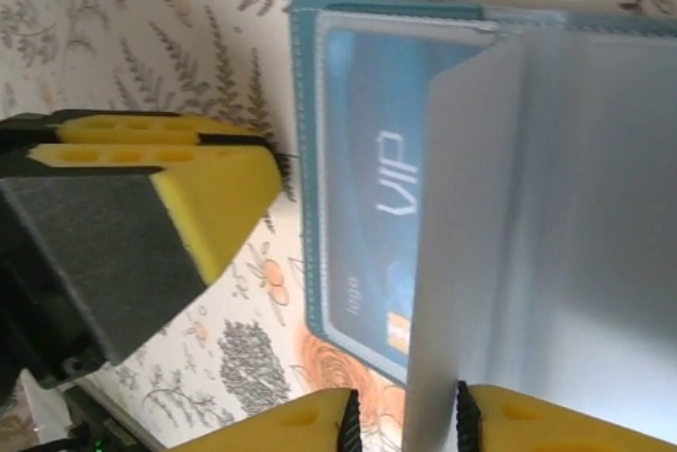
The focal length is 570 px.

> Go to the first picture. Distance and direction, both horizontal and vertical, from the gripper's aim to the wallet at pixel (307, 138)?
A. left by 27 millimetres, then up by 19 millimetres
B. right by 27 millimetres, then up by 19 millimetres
A.
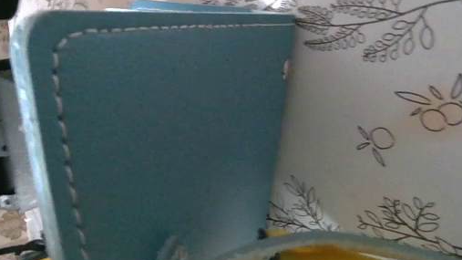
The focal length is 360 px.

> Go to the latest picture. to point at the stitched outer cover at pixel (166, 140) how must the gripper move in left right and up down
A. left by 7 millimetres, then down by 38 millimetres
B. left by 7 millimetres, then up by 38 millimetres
B.
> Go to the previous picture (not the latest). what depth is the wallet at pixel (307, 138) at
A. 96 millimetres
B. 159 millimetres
B.
